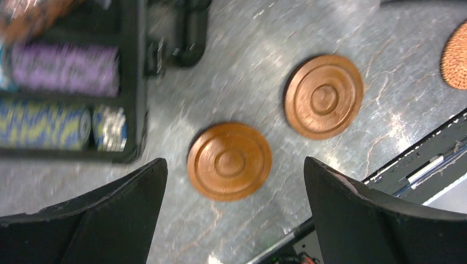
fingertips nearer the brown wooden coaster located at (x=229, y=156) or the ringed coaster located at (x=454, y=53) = the brown wooden coaster
